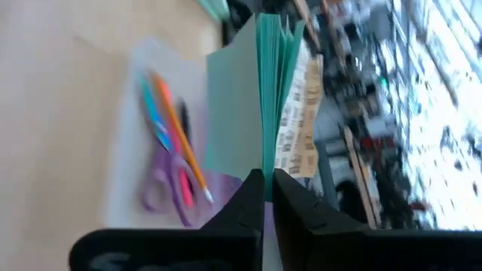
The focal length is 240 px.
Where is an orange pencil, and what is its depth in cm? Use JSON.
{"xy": [160, 83], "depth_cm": 30.6}
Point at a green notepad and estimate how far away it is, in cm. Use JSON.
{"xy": [246, 95], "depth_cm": 11.6}
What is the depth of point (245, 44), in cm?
11.3
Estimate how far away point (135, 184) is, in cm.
24.3
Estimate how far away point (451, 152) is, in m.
2.84
